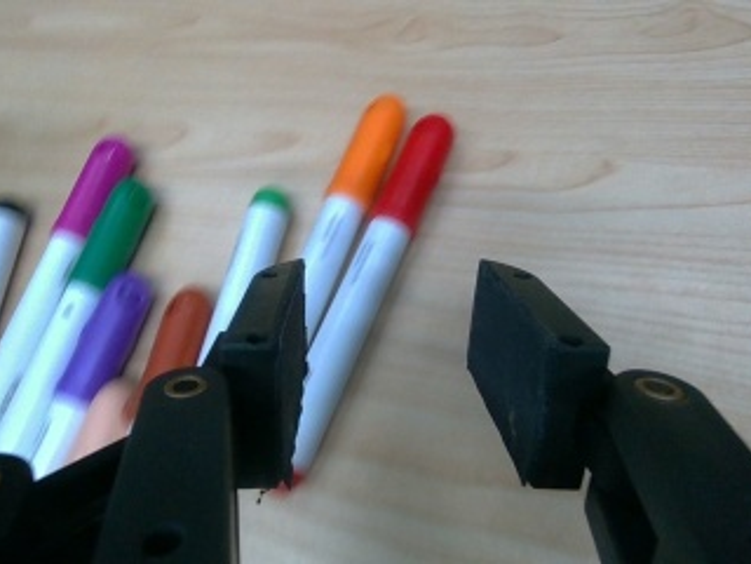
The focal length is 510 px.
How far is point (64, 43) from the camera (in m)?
0.254
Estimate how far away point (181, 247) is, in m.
0.197
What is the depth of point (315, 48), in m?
0.221
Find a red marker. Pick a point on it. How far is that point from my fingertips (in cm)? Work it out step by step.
Where the fingertips would meet: at (379, 311), depth ~ 11.2 cm
Red marker: at (376, 271), depth ~ 16.4 cm
Forward = object depth - fingertip depth = 16.4 - 11.2 = 5.2 cm
Right of the fingertips ~ 0.3 cm
Down from the fingertips ~ -1.0 cm
Total distance = sqrt(forward**2 + right**2 + down**2) = sqrt(5.2**2 + 0.3**2 + (-1.0)**2) = 5.3 cm
